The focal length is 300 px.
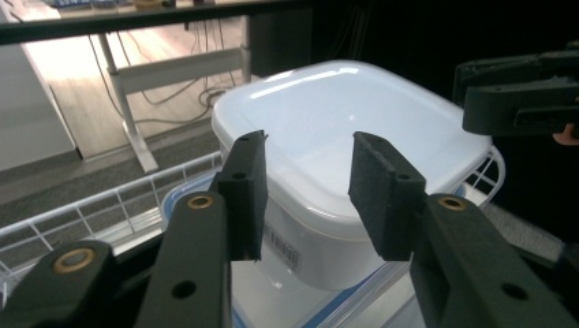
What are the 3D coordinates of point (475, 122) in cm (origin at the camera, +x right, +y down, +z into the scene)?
(9.6, -2.2, 15.2)

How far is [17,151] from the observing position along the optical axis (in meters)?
1.300

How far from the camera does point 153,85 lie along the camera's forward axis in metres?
1.587

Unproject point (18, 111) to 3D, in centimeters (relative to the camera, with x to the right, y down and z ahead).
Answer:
(-112.4, -21.9, 121.9)

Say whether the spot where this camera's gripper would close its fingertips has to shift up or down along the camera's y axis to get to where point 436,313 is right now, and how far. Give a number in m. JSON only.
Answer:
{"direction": "down", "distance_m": 0.030}

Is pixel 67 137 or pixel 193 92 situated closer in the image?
pixel 67 137

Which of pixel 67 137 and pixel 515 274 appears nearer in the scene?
pixel 515 274

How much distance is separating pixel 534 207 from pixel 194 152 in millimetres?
1578

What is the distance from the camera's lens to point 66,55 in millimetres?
2130

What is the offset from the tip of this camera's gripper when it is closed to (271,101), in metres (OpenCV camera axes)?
(-0.022, -0.043, 0.086)

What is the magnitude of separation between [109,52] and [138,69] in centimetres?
15.7

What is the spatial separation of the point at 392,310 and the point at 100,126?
1.869 meters

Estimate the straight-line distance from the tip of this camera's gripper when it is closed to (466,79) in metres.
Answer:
0.122

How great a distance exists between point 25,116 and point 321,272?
1606 mm

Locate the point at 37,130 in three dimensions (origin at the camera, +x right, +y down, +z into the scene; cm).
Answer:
(-112.4, -15.0, 131.0)

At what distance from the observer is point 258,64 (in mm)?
2121

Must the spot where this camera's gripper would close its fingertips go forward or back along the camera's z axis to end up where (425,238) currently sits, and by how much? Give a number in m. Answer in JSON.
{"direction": "back", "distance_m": 0.040}

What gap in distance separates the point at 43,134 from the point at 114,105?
24.28 inches

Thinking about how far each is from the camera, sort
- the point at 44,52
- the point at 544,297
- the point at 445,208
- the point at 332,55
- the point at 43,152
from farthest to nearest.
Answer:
the point at 44,52 > the point at 332,55 > the point at 43,152 > the point at 445,208 > the point at 544,297

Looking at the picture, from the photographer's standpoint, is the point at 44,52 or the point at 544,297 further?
the point at 44,52

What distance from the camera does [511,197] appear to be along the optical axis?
1149 millimetres

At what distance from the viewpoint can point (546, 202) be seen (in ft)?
3.460

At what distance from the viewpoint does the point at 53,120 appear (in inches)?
52.47

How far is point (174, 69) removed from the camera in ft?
5.299

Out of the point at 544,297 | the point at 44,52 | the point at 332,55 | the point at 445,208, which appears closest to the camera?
the point at 544,297

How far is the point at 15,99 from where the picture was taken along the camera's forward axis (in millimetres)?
1190
